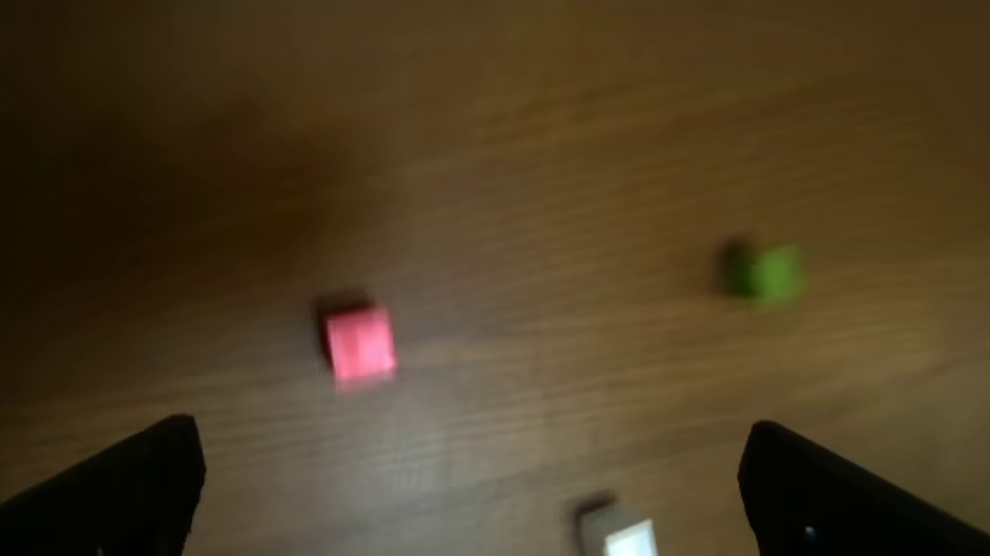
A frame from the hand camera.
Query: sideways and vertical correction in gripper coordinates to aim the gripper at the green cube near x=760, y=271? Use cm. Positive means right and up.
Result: (17.2, -8.9)
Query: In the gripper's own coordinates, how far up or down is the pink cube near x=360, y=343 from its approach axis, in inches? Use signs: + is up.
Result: -3.2
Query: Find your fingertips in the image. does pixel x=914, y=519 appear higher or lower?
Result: lower
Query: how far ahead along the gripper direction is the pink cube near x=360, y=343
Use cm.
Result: 14.0
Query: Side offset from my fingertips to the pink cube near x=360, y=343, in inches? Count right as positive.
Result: -2.1
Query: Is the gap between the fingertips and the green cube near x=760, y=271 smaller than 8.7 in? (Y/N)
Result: N
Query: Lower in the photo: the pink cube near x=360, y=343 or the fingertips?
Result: the fingertips
